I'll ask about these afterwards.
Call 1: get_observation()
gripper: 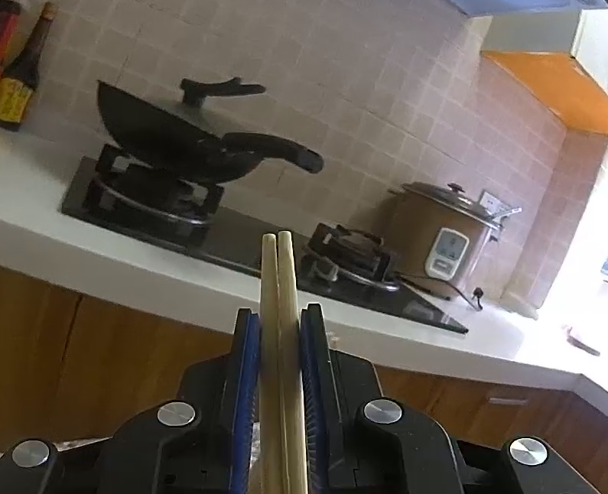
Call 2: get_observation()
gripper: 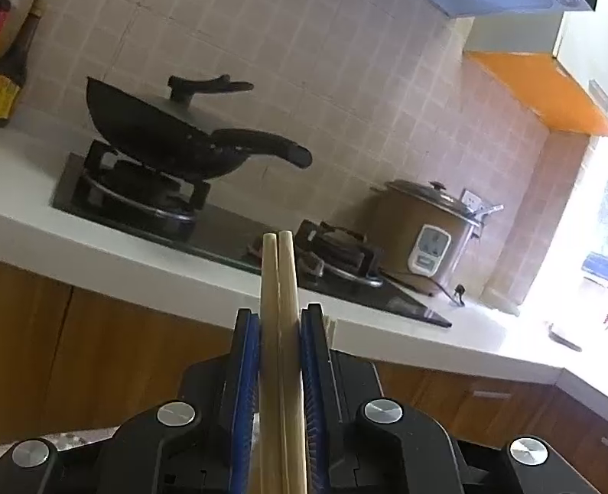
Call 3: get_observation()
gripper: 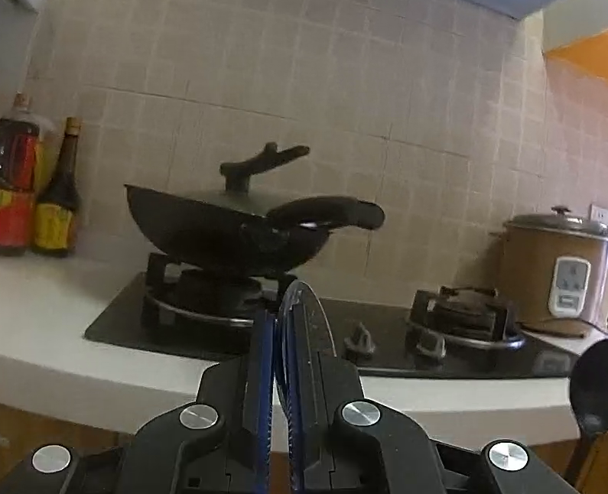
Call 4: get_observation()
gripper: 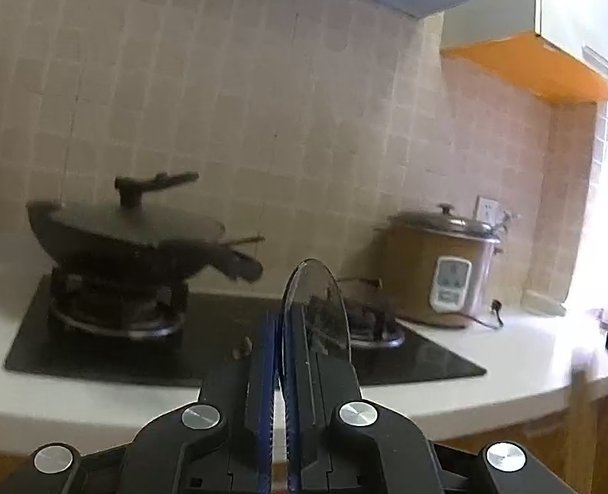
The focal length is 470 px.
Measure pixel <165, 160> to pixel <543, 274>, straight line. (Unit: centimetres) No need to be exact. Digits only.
124
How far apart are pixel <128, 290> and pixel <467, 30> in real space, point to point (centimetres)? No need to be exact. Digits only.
104
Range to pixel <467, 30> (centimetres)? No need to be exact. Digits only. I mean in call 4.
111
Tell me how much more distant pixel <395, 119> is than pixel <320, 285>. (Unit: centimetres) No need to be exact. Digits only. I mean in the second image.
52
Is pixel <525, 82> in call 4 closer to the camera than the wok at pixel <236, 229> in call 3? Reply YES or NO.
NO
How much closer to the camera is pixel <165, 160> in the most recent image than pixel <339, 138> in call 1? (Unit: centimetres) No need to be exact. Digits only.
22
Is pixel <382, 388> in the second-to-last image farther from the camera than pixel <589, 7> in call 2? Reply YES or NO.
NO
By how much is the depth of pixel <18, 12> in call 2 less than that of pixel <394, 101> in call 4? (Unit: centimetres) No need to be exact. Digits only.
40
